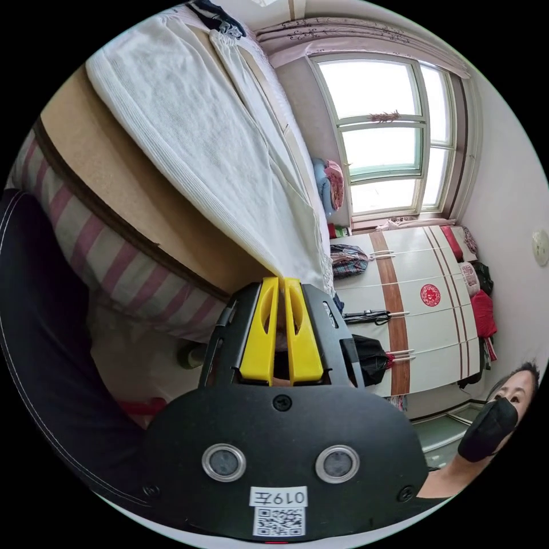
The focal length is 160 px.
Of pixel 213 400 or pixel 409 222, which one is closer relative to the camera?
pixel 213 400

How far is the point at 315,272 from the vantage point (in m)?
0.605

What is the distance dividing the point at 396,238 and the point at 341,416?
3.428 metres

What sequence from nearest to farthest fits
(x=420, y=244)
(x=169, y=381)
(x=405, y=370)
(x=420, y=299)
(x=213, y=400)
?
(x=213, y=400)
(x=169, y=381)
(x=405, y=370)
(x=420, y=299)
(x=420, y=244)

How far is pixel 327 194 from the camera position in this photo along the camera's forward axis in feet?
6.125

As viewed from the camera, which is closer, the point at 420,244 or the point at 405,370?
the point at 405,370

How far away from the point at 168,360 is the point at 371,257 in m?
2.987

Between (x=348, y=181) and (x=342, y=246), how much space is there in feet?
3.822

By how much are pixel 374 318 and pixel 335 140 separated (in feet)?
8.450

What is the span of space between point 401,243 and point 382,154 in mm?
1641

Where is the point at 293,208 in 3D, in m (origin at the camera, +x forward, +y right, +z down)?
(0.435, 0.049, -0.201)

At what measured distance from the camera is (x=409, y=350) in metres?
1.575

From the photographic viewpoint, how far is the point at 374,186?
246.4cm

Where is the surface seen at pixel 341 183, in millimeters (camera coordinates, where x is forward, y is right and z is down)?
(1799, 856, -1249)

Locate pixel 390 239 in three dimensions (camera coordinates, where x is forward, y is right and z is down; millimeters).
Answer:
(2543, 2160, -742)

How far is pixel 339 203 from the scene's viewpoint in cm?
207.4

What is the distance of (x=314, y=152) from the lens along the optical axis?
1829 millimetres

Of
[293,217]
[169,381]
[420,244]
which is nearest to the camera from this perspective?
[293,217]

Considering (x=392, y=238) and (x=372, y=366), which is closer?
(x=372, y=366)

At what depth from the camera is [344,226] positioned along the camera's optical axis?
10.094 ft

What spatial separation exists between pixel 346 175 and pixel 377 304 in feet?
6.904

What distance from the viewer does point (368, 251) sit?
2.585 meters

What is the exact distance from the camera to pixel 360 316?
6.930 feet
